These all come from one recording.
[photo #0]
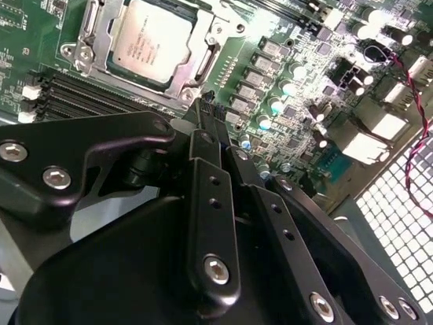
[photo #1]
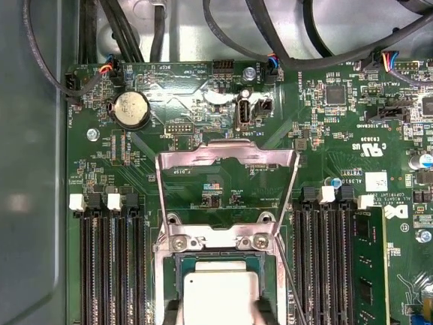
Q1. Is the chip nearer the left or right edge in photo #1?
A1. right

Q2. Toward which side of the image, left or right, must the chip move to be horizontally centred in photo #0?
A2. right

